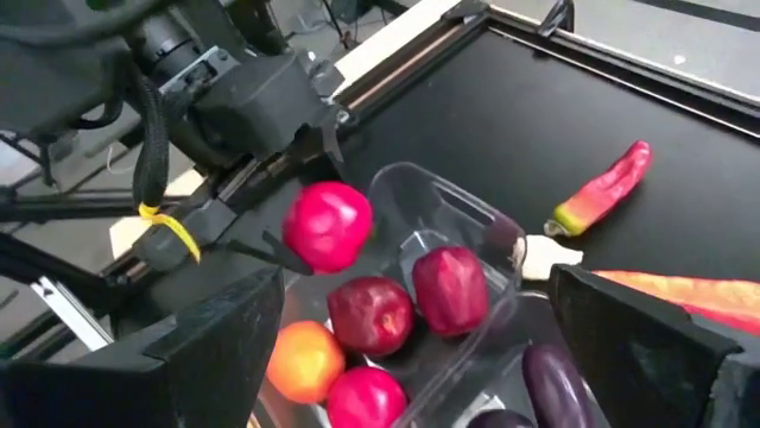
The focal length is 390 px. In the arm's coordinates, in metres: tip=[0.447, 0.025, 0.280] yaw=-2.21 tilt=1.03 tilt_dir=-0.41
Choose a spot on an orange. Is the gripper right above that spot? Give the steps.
Orange: at (306, 362)
Going straight down, the gripper lands at: (522, 424)
Offset right in the picture ≈ -0.172 m
Offset up in the picture ≈ 0.048 m
Picture right, in the arm's axes = (cos(yaw), sin(yaw)) = (cos(-2.21), sin(-2.21)) = (-0.597, -0.803)
Picture up, in the arm's axes = (-sin(yaw), cos(yaw)) = (0.803, -0.597)
Move = offset right × picture right + offset up × picture up = -0.172 × (-0.597, -0.803) + 0.048 × (0.803, -0.597) = (0.141, 0.109) m
Target = tip + move = (0.447, 0.025) + (0.141, 0.109) = (0.588, 0.134) m
Distance to move = √(0.141² + 0.109²) = 0.178 m
Lined up (within 0.02 m)? 0.178 ≥ 0.02, so no
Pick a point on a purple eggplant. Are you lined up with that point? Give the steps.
Purple eggplant: at (550, 373)
Going straight down, the gripper lands at: (522, 424)
Offset right in the picture ≈ 0.031 m
Offset up in the picture ≈ 0.029 m
Picture right, in the arm's axes = (cos(yaw), sin(yaw)) = (cos(-2.21), sin(-2.21)) = (-0.597, -0.803)
Picture up, in the arm's axes = (-sin(yaw), cos(yaw)) = (0.803, -0.597)
Move = offset right × picture right + offset up × picture up = 0.031 × (-0.597, -0.803) + 0.029 × (0.803, -0.597) = (0.005, -0.042) m
Target = tip + move = (0.447, 0.025) + (0.005, -0.042) = (0.452, -0.017) m
Distance to move = √(0.005² + (-0.042)²) = 0.042 m
Lined up (within 0.02 m)? 0.042 ≥ 0.02, so no
